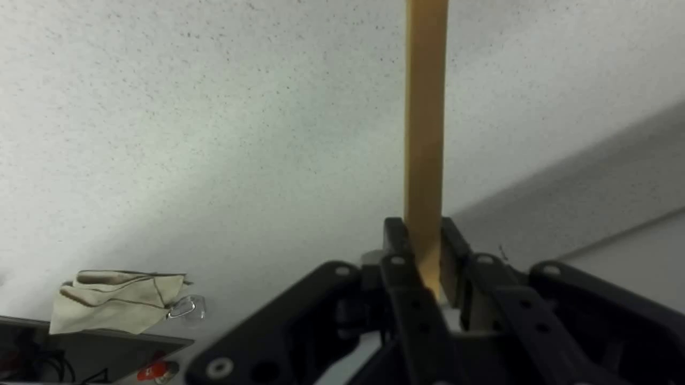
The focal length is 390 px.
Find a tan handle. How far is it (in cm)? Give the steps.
Pixel: (426, 106)
Edge pixels: (405, 147), (442, 148)
Apparent span = sqrt((442 - 405)**2 + (148 - 147)**2) = 37 px
Real span ~ 1.4 cm
Distance from the camera = focal length * real span / apparent span = 390 * 1.4 / 37 = 14.8 cm
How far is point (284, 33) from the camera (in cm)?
30.2
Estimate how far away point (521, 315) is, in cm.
9.3
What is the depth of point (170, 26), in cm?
28.1
